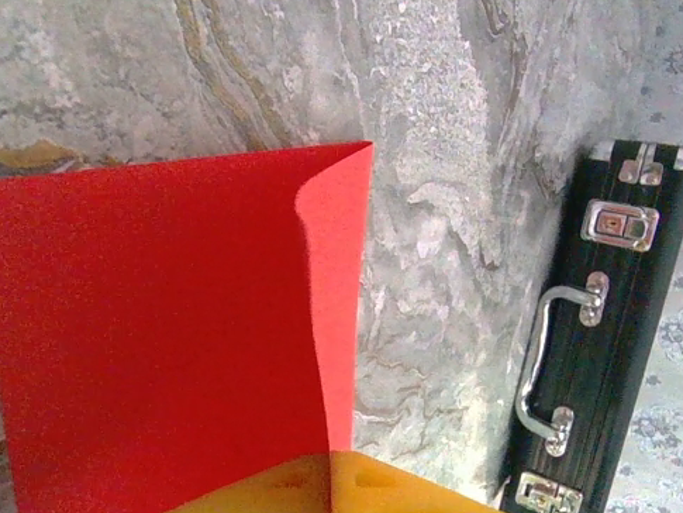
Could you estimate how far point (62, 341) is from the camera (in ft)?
0.260

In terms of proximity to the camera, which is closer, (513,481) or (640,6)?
(513,481)

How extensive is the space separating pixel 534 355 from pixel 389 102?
280 mm

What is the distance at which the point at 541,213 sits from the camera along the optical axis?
328 mm

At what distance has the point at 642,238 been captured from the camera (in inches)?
13.51

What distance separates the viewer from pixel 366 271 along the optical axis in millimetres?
164

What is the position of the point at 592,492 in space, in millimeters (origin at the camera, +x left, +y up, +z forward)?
(-172, -162, 379)

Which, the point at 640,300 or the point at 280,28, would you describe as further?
the point at 640,300

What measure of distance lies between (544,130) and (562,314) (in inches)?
5.58

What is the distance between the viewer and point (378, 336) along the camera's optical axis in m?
0.180

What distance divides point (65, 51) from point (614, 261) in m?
0.352

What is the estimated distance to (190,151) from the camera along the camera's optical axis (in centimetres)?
9.8

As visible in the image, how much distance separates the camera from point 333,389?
0.154 meters

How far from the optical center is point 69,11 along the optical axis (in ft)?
0.245

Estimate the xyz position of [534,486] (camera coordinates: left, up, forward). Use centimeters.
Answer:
(-13.9, -16.6, 39.5)

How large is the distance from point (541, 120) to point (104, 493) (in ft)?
0.862

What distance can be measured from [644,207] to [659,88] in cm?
33.9

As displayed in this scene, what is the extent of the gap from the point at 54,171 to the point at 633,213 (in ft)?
1.135

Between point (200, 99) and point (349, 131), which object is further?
point (349, 131)

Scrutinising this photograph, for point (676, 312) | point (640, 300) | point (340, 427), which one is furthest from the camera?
point (676, 312)

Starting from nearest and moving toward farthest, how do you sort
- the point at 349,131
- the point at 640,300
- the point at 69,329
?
the point at 69,329 → the point at 349,131 → the point at 640,300

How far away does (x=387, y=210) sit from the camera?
16.6 cm

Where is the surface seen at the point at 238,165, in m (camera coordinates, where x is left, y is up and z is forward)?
(0.017, 0.015, 0.093)
